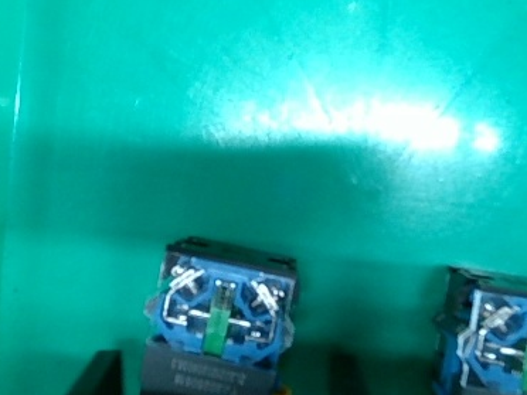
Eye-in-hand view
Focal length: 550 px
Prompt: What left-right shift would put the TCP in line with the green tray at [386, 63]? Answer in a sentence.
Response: Taken left-right from the claw, the green tray at [386, 63] is located 4.5 cm to the right.

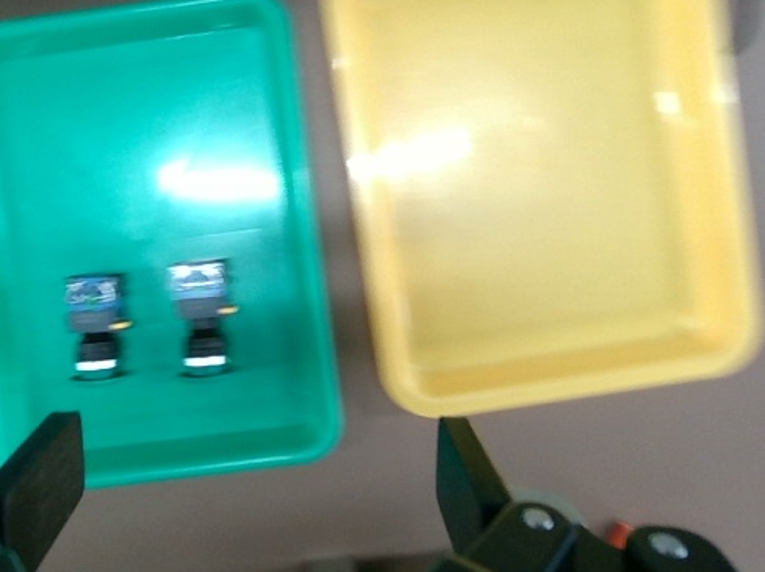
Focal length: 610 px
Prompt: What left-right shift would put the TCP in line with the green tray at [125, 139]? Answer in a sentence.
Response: Taken left-right from the claw, the green tray at [125, 139] is located 11.9 cm to the left.

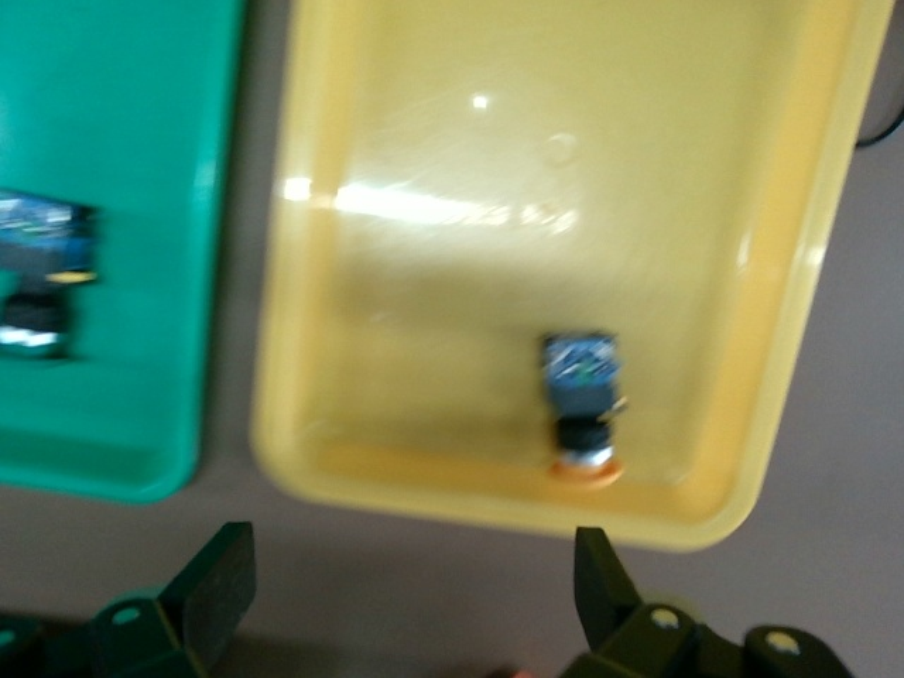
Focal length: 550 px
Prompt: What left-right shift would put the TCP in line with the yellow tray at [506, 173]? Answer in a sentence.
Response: Taken left-right from the claw, the yellow tray at [506, 173] is located 3.8 cm to the right.

